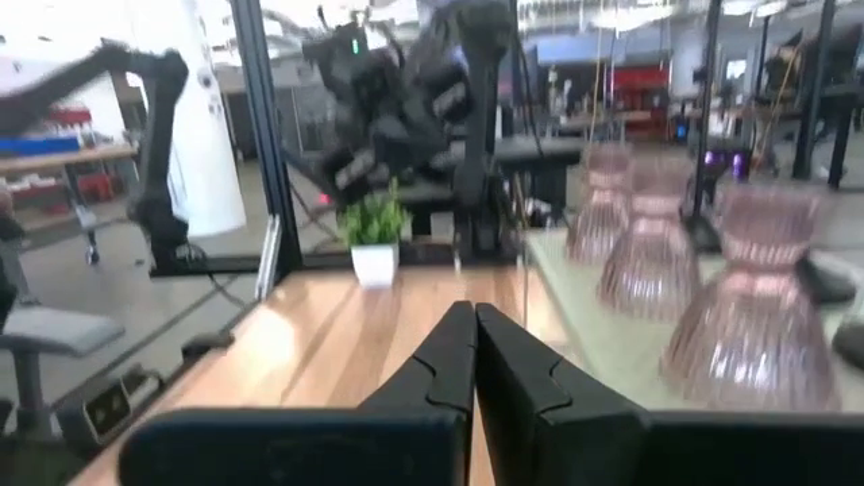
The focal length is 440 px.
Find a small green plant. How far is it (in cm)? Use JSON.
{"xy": [373, 220], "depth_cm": 67.0}
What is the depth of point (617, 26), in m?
4.92
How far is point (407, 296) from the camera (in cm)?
66.4
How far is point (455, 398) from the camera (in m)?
0.06
